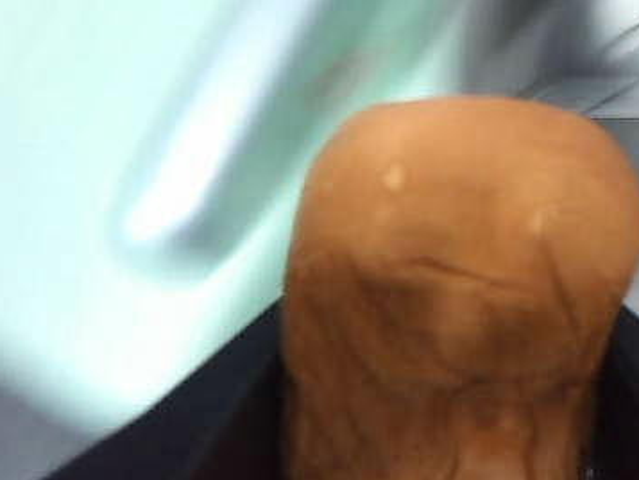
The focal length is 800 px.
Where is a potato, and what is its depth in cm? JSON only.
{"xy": [459, 307], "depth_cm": 9.2}
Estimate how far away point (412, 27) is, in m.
0.24
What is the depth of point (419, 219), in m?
0.09
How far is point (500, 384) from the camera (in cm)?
9.4
